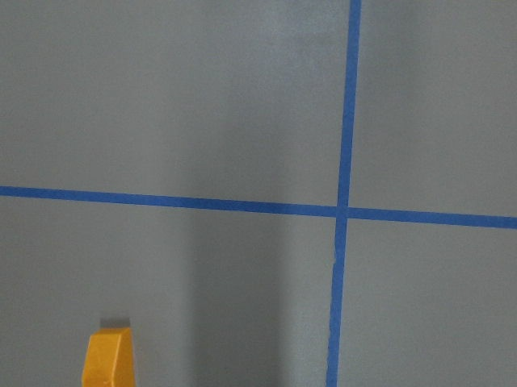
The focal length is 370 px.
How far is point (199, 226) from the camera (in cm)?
35.4
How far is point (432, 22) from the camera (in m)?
0.325
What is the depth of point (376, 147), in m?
0.332
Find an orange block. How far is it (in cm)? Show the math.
Pixel: (108, 363)
Opposite edges: (86, 357), (132, 357)
Span in pixels = 132 - 86 = 46 px
Physical span ≈ 4.1 cm
Depth = focal length * physical span / span in pixels = 370 * 4.1 / 46 = 33.0 cm
